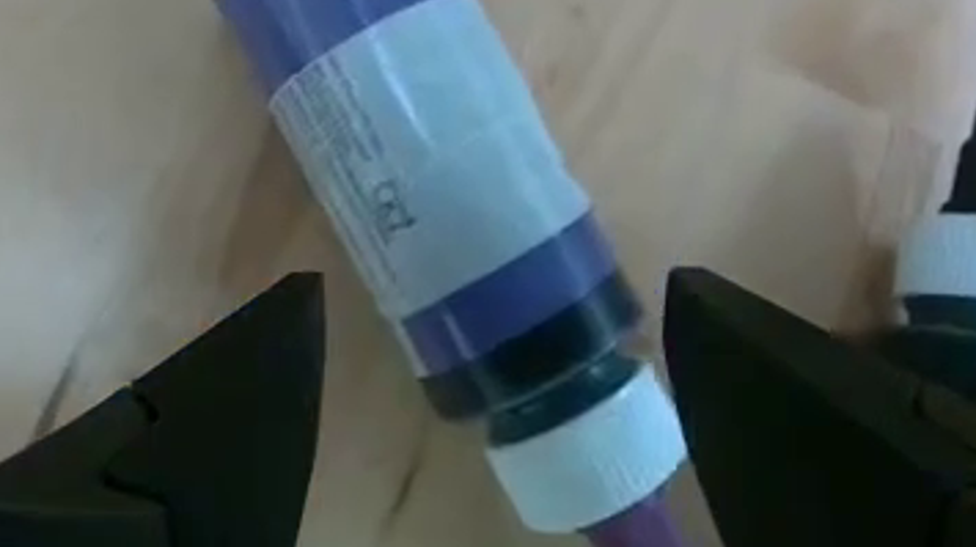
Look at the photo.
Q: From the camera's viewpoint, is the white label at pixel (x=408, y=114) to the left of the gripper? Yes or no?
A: yes
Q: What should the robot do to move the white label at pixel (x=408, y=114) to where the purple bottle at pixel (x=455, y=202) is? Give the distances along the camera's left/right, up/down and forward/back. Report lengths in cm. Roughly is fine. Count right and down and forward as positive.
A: 1, 1, 0
